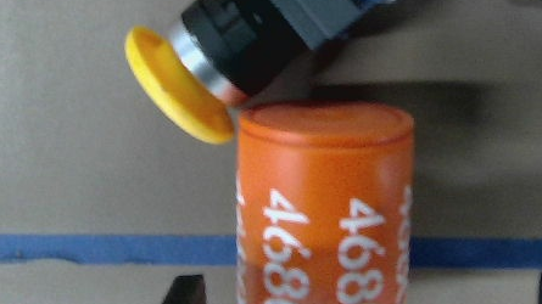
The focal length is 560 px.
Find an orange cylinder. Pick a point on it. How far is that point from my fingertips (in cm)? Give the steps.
Where the fingertips would meet: at (375, 283), depth: about 16.0 cm
Orange cylinder: at (324, 176), depth: about 12.8 cm
Ahead = object depth - fingertip depth = 12.8 - 16.0 = -3.2 cm
Right of the fingertips: about -1.4 cm
Down from the fingertips: about -3.6 cm
Total distance = sqrt(ahead^2 + right^2 + down^2) = sqrt((-3.2)^2 + (-1.4)^2 + (-3.6)^2) = 5.0 cm
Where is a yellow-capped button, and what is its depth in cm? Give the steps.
Location: (186, 102)
Opposite edges: (128, 36), (223, 142)
Size in the image = sqrt((223 - 128)^2 + (142 - 36)^2) = 142 px
Actual size: about 3.6 cm
Distance from the camera = focal length * actual size / size in the image = 560 * 3.6 / 142 = 14.2 cm
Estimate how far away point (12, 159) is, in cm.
18.1
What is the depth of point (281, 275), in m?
0.134
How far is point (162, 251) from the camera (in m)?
0.183
